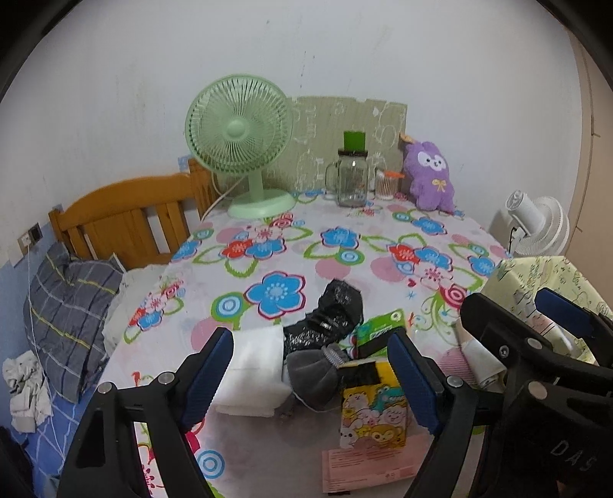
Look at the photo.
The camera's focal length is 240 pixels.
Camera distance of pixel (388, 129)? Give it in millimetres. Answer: Pixel (388, 129) sits about 563 mm away.
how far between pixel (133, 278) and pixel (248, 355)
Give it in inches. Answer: Roughly 20.8 in in a straight line.
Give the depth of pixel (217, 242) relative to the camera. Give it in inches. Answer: Looks like 17.4 in.
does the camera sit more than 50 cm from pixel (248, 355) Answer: Nope
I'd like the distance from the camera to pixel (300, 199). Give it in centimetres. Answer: I'd say 61.1 cm.
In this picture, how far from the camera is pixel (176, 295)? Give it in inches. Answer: Maybe 12.4 in.
